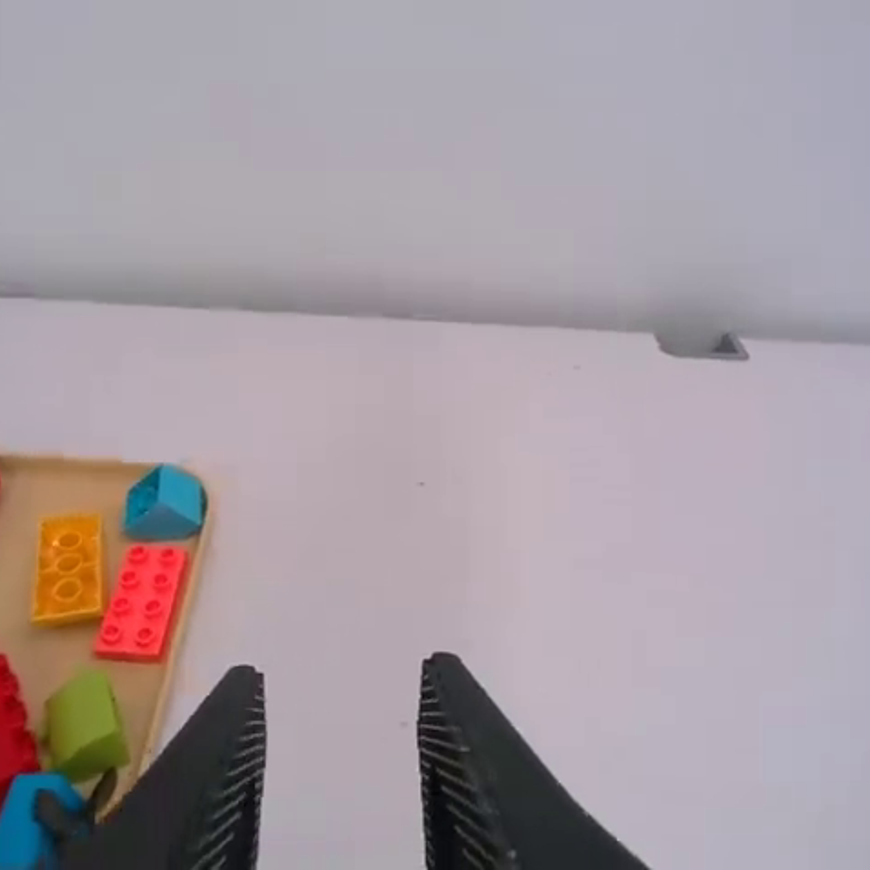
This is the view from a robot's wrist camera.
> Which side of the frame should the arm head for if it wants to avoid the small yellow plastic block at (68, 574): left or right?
right
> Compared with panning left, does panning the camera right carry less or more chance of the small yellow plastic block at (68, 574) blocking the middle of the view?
less
